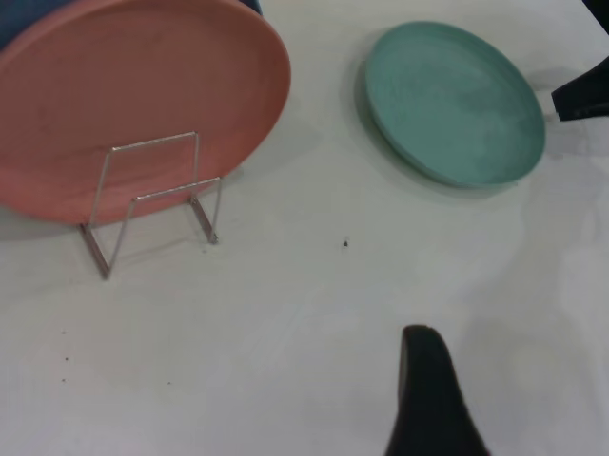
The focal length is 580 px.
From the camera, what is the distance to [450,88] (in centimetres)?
61.1

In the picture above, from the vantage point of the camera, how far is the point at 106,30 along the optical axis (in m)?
0.31

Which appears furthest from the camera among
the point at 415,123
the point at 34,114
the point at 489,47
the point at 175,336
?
the point at 489,47

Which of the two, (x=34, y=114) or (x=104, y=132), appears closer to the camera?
(x=34, y=114)

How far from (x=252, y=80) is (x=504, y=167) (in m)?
0.30

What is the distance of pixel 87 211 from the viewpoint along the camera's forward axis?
410mm

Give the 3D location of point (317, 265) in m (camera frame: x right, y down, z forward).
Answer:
(0.005, 0.025, 0.475)

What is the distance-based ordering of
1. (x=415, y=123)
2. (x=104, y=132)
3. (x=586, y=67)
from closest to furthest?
(x=104, y=132)
(x=415, y=123)
(x=586, y=67)

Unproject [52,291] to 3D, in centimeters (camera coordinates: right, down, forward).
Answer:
(-17.6, 3.9, 40.1)

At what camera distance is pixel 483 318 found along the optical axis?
50.3 cm

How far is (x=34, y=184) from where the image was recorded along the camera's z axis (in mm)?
374

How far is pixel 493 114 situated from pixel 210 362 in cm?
39.2

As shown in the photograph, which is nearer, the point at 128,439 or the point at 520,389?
the point at 128,439

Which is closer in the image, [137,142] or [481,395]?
[137,142]

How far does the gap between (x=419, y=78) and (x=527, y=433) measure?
0.35 meters

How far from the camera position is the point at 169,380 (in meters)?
0.40

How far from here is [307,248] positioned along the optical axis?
0.48 m

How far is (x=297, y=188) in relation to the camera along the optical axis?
0.50 meters

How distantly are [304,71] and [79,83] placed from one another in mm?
280

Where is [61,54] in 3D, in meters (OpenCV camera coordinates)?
(-0.129, -0.094, 0.305)

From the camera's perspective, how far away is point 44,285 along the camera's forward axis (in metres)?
0.40

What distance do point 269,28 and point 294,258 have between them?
194 mm

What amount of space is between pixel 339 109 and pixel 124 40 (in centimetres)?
27.6
